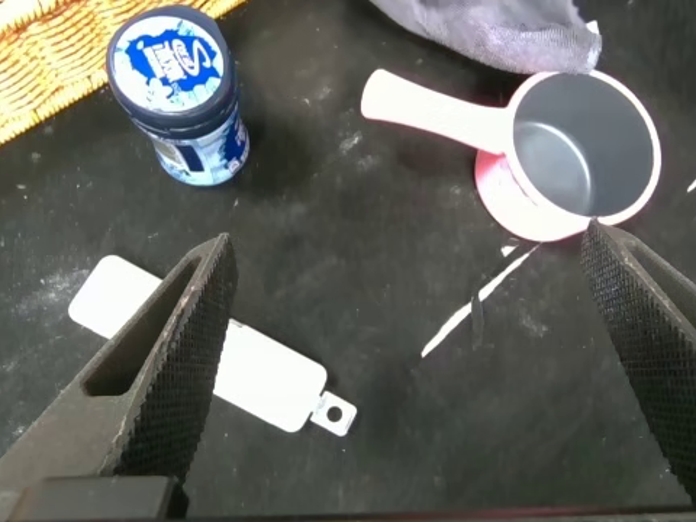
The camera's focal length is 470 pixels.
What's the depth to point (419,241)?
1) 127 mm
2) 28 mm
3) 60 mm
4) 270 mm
4)
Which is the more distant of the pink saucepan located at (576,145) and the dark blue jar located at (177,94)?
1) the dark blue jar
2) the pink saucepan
2)
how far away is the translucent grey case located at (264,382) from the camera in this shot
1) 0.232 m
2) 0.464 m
1)
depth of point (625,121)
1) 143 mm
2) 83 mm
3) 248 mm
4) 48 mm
3)
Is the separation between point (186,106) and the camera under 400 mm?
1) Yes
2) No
1)
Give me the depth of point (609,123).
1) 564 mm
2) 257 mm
2)
